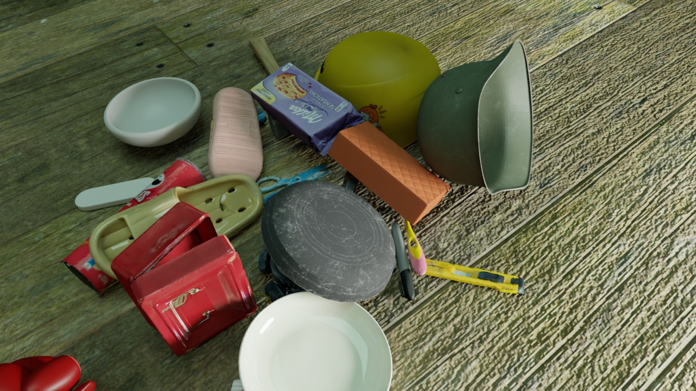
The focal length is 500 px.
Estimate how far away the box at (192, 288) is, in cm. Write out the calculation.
Edges: (150, 226), (222, 331)
Actual span across the line of sight ≈ 16.3 cm
Apparent span = sqrt((222 - 150)^2 + (331 - 226)^2) = 127 px
Distance from the camera = focal length * actual span / apparent span = 500 * 16.3 / 127 = 64.2 cm
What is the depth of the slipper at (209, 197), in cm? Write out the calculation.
Edges: (90, 252), (261, 191)
Actual span across the line of sight ≈ 26.3 cm
Apparent span = sqrt((261 - 90)^2 + (252 - 191)^2) = 182 px
Distance from the camera = focal length * actual span / apparent span = 500 * 26.3 / 182 = 72.3 cm
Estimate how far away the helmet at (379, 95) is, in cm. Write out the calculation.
Edges: (321, 65), (417, 139)
Actual span across the line of sight ≈ 21.3 cm
Apparent span = sqrt((417 - 321)^2 + (139 - 65)^2) = 121 px
Distance from the camera = focal length * actual span / apparent span = 500 * 21.3 / 121 = 88.0 cm
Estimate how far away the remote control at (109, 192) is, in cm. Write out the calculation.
Edges: (74, 199), (151, 183)
Actual span across the line of sight ≈ 13.3 cm
Apparent span = sqrt((151 - 74)^2 + (199 - 183)^2) = 79 px
Distance from the camera = focal length * actual span / apparent span = 500 * 13.3 / 79 = 84.2 cm
